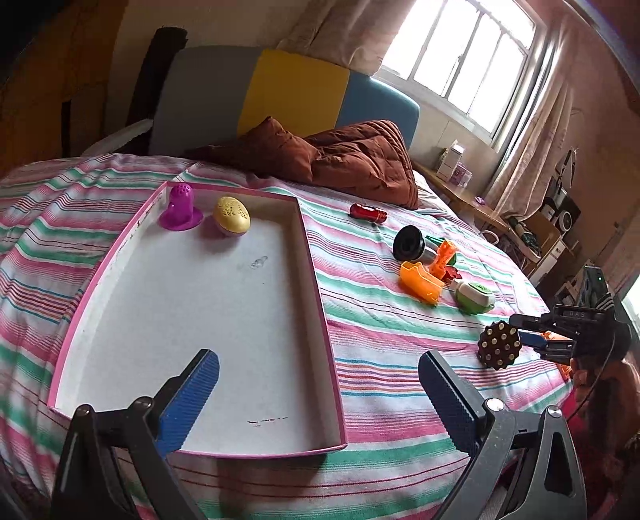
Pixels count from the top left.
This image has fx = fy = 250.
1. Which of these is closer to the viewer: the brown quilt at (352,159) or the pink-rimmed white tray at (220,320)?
The pink-rimmed white tray is in front.
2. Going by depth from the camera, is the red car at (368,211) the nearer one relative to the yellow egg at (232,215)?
No.
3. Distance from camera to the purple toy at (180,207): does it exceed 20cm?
Yes.
